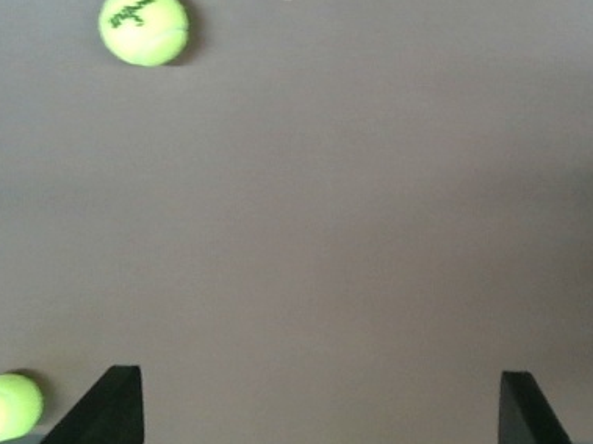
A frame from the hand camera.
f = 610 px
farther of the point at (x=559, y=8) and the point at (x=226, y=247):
point at (x=226, y=247)
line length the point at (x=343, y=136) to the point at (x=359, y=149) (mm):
19
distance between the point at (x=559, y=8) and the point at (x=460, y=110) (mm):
125
